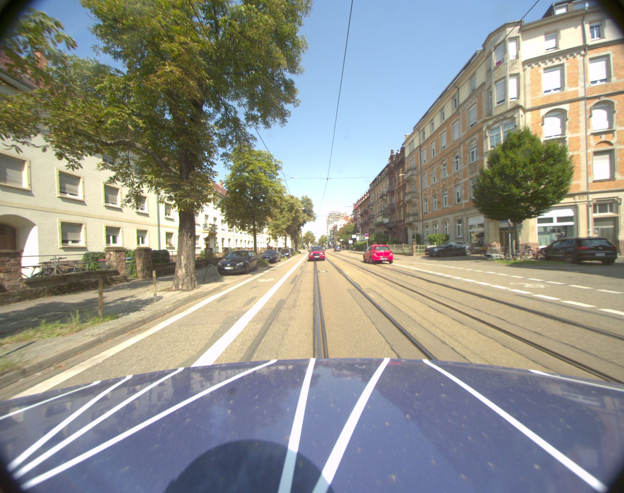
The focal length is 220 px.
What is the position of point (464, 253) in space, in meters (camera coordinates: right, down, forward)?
(14.71, 0.44, 21.39)

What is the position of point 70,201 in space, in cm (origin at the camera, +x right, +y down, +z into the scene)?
(-1492, -290, 1345)

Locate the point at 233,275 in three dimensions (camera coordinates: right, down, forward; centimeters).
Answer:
(-501, 166, 1375)

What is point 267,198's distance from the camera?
18.3 metres

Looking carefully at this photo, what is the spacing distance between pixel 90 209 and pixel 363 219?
70.5 m

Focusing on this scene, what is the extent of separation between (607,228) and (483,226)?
841 cm

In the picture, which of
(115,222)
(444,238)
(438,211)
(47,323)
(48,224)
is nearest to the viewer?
(47,323)

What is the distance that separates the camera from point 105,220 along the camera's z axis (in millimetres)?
15655

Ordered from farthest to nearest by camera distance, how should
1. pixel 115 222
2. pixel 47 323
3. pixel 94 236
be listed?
pixel 115 222, pixel 94 236, pixel 47 323

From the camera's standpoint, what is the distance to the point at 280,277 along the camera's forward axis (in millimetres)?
12013

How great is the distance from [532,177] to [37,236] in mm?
29014

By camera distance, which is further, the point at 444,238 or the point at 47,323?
the point at 444,238

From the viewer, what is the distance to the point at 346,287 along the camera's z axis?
8.45 m

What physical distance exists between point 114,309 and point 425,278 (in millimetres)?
11327

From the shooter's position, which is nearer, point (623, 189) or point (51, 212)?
point (51, 212)

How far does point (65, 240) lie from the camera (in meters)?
13.3

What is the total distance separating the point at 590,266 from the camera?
12620 millimetres

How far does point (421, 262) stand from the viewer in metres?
18.3

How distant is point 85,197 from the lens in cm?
1434

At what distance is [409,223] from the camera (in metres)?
38.1

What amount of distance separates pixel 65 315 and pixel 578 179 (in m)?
31.2

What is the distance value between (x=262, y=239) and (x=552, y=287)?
6027cm

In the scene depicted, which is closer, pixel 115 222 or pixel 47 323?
pixel 47 323
